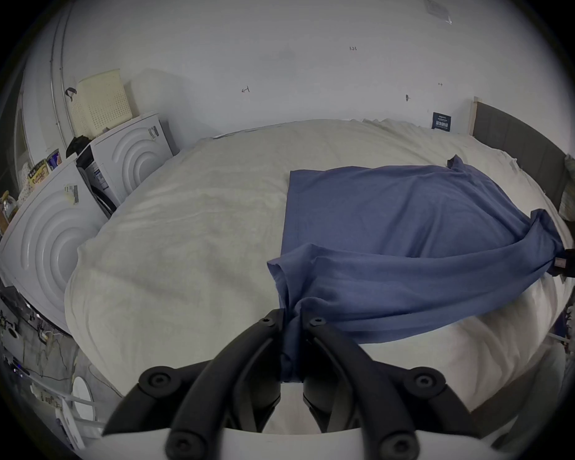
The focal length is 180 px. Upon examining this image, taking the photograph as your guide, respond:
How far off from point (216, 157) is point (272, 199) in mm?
417

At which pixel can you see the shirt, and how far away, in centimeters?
(410,219), 22.5 centimeters

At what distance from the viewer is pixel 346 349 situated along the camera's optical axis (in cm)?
6.2

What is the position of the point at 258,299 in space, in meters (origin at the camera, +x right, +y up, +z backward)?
(-0.034, -0.080, -0.192)

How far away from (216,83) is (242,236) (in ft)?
3.64

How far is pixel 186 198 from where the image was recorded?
15.25 inches

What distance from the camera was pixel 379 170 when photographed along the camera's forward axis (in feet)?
1.04

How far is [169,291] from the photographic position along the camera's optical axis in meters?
0.21

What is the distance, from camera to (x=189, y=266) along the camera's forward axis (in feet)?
0.78

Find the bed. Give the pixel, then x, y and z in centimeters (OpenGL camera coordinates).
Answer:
(184, 219), at (-21.4, 2.3, -32.8)

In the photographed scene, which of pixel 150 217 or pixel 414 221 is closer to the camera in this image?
pixel 414 221

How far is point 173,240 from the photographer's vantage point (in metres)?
0.29

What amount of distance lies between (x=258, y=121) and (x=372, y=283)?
1113 millimetres

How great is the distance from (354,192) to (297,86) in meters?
0.92

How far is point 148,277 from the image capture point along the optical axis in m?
0.23

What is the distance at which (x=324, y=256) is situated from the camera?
0.19 metres

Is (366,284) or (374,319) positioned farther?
(366,284)

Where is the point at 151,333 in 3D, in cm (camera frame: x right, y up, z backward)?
(-18.4, -13.8, -16.5)

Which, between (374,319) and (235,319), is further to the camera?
(235,319)
